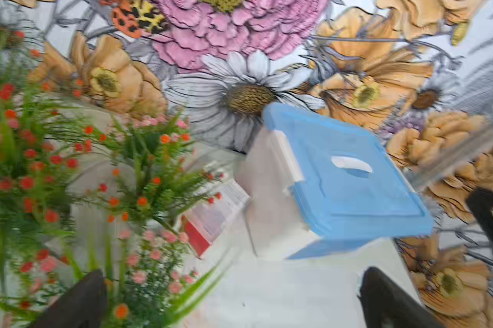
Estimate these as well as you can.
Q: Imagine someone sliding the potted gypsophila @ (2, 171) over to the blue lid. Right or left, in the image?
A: Right.
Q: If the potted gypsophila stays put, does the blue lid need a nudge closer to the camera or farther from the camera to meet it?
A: Closer.
